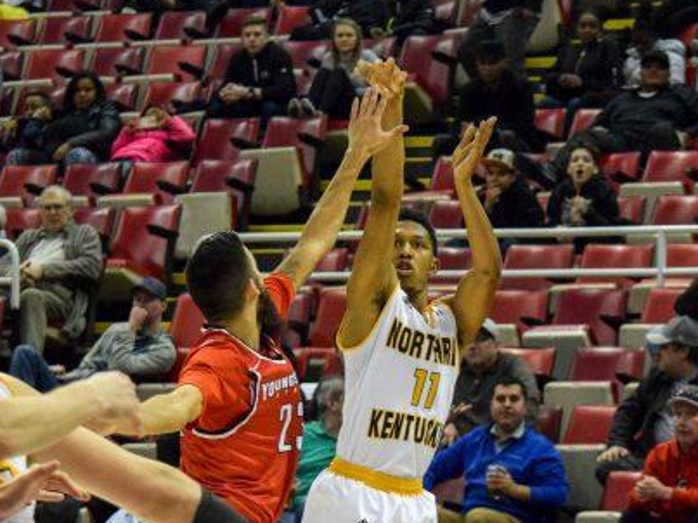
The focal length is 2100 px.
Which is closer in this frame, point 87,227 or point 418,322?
point 418,322

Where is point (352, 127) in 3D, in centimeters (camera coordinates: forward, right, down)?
(773, 1, -49)

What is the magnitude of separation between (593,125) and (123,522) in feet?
21.3

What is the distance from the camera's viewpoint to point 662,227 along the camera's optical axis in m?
13.6

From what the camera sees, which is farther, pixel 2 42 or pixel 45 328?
pixel 2 42

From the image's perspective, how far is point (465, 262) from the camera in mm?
14837

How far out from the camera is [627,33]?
1860cm

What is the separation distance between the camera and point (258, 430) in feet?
23.1

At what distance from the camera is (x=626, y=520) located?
36.7ft

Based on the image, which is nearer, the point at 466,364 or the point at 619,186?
the point at 466,364

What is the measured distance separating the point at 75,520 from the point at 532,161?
4.73 metres

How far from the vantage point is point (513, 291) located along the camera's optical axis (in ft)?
47.8

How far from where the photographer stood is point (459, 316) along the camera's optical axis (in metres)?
7.90

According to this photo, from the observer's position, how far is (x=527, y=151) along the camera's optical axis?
16.5m

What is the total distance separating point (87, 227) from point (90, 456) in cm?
1102

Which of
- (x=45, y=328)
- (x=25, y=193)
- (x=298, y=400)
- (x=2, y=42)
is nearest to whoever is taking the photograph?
(x=298, y=400)

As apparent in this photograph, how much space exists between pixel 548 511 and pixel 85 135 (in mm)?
8363

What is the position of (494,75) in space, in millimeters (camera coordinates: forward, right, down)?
(16707, 1159, -1482)

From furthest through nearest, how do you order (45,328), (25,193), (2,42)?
(2,42), (25,193), (45,328)

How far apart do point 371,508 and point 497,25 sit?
10978mm

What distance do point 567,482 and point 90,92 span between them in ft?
28.0

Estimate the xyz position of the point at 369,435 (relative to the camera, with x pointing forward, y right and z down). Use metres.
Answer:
(7.56, 0.07, 0.63)

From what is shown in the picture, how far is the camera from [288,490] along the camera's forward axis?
7.22 metres
